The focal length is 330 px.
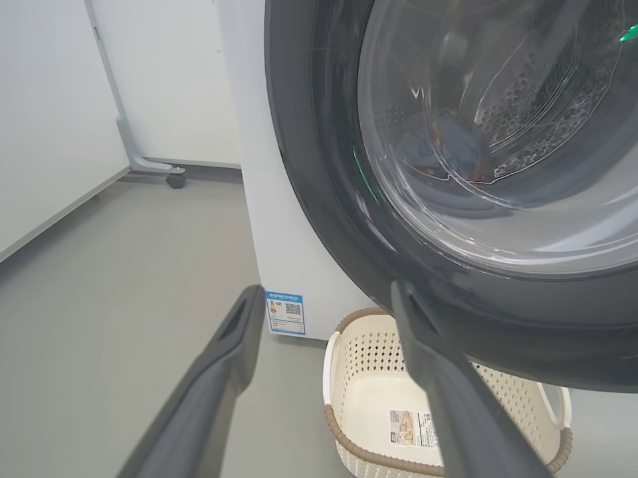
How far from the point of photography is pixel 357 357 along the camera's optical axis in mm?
519

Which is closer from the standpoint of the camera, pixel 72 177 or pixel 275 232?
pixel 275 232

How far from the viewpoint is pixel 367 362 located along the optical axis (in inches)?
20.88

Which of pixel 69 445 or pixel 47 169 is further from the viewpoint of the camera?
pixel 47 169

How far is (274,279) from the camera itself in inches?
19.42

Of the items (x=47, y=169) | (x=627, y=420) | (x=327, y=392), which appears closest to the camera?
(x=327, y=392)

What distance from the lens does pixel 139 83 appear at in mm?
975

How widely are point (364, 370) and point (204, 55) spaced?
0.889 metres

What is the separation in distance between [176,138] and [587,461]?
1264 millimetres

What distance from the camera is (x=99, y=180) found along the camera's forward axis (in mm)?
990

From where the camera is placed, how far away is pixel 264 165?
0.398 meters

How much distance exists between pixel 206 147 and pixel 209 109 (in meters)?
0.123

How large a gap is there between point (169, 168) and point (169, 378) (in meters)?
0.783

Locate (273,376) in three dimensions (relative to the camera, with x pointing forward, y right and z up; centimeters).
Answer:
(49.6, -7.0, -21.5)

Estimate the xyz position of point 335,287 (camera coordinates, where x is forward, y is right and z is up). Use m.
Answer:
(0.496, 0.026, -0.075)

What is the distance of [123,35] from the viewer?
0.899 metres

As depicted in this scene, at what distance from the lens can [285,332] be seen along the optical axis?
0.544 metres
